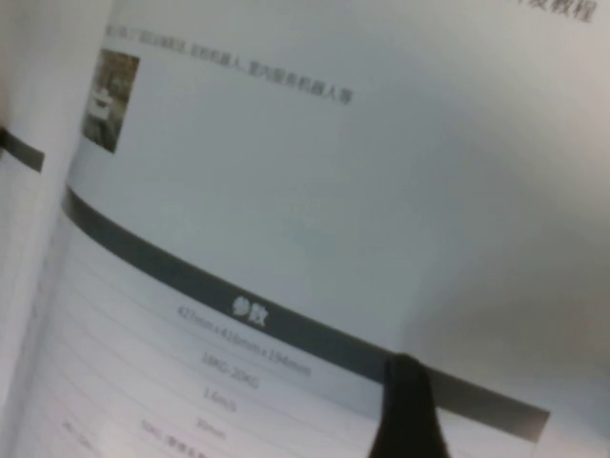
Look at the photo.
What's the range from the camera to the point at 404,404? From the lens, the point at 404,404 is about 9.4 centimeters away.
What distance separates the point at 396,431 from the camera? Judging by eye, the point at 396,431 is 8.7 centimeters from the camera.
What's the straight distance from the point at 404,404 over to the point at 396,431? A string stretched from the point at 404,404 to the point at 396,431 would measure 0.8 centimeters.
